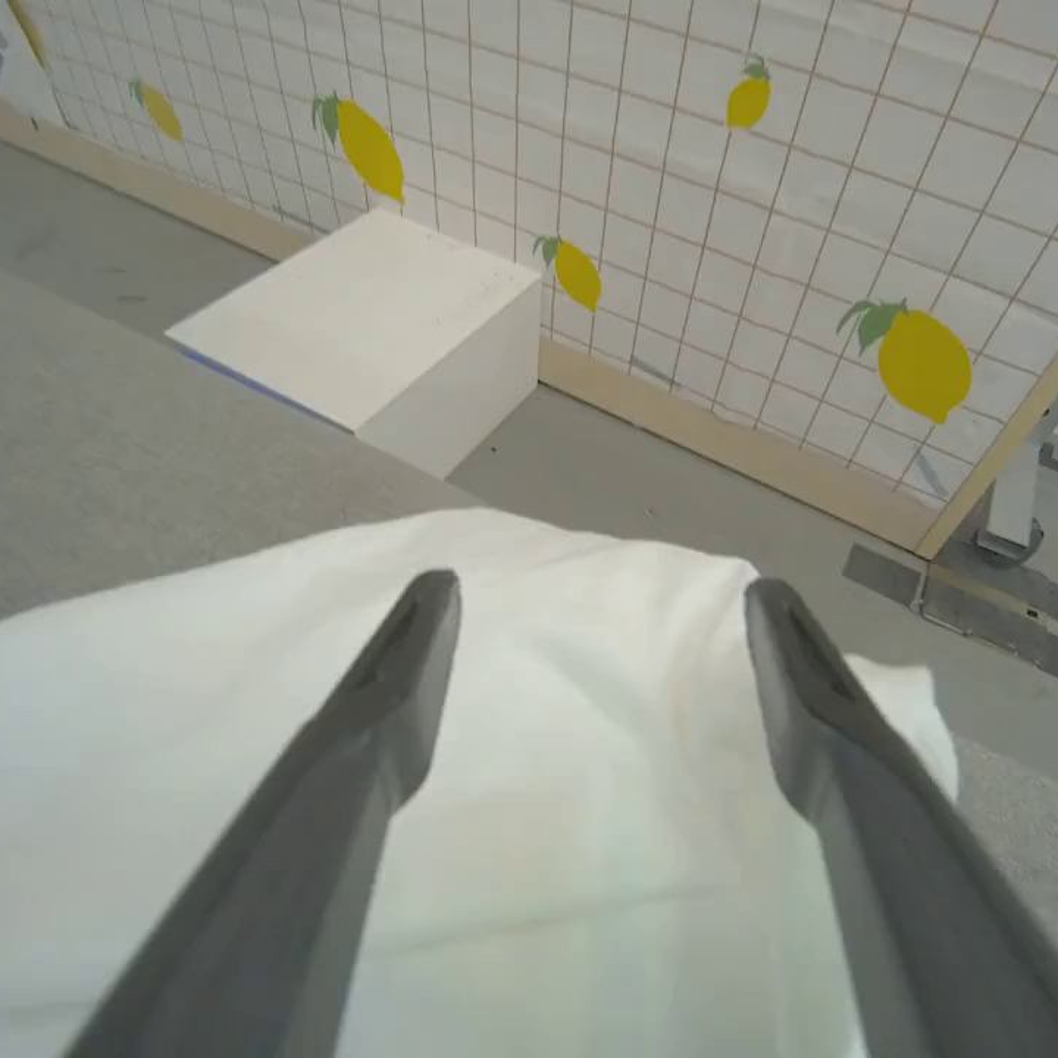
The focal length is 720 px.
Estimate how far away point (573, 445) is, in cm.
81.4
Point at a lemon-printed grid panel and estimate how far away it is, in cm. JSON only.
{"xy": [808, 146], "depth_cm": 53.8}
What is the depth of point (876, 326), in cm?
60.1
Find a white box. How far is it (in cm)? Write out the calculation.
Position in the image: (366, 315)
Endpoints: (273, 265), (526, 396)
Span in pixels = sqrt((526 - 273)^2 + (396 - 265)^2) = 285 px
Actual span: about 29.2 cm
Depth = focal length * actual span / span in pixels = 720 * 29.2 / 285 = 73.8 cm
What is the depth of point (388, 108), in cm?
70.6
